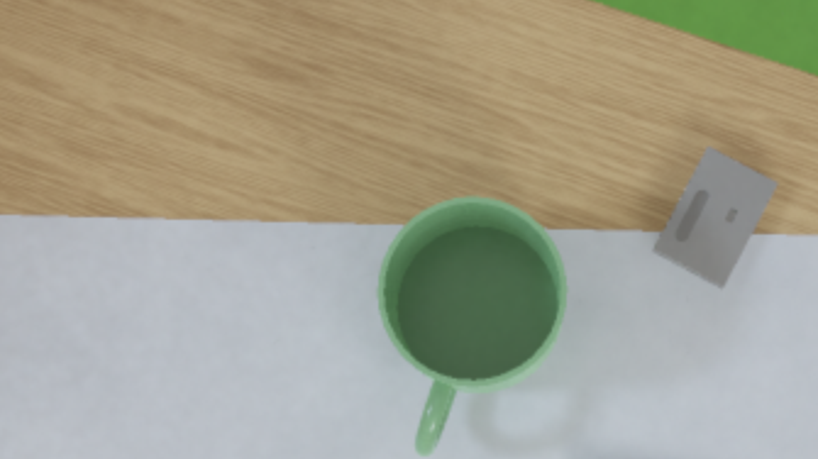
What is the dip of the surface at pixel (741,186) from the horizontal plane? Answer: About 0°
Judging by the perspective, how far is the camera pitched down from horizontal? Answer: About 81°
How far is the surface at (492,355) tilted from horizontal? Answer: About 0°
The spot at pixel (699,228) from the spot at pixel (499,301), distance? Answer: About 11.3 cm
